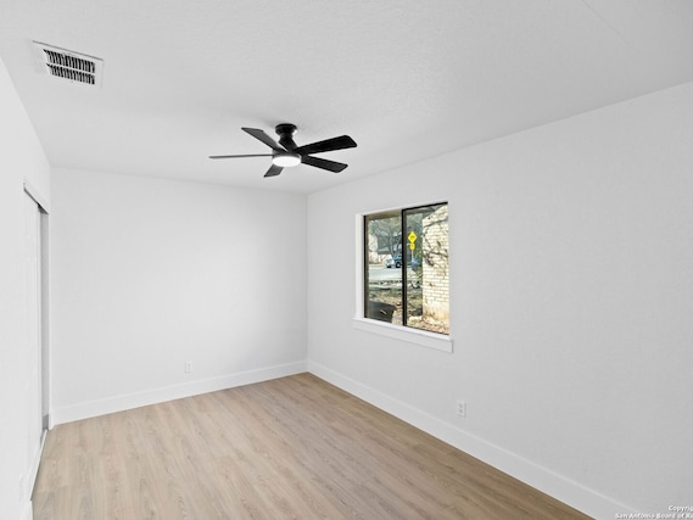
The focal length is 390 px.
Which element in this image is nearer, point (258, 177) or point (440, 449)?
point (440, 449)

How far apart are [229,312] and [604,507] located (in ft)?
12.5

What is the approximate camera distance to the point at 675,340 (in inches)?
83.9

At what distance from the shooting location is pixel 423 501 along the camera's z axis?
2.53 meters

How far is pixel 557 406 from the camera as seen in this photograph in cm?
261

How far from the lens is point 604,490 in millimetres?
2376

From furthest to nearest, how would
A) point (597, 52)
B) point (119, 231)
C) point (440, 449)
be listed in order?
point (119, 231) → point (440, 449) → point (597, 52)

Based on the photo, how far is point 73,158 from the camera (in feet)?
10.8

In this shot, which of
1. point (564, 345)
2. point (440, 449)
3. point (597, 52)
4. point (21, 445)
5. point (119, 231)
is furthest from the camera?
point (119, 231)

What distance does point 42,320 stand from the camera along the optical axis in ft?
10.9

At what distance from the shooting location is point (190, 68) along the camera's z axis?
1.80 metres

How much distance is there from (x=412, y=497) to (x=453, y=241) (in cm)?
192

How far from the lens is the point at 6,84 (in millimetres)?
1766

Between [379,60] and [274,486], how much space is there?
107 inches

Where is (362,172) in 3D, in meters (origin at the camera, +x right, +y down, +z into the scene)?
(0.16, -0.90, 4.01)

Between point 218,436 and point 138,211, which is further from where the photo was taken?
point 138,211

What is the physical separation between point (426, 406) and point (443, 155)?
2.22 metres

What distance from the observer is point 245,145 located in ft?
9.78

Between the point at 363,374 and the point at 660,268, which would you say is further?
the point at 363,374

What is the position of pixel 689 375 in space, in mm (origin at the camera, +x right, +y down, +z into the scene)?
(1767, 598, 2082)

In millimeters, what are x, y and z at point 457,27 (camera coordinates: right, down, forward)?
(433, -914, 1546)

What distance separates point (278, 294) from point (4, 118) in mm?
3548

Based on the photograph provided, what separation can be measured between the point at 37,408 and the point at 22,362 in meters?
1.08
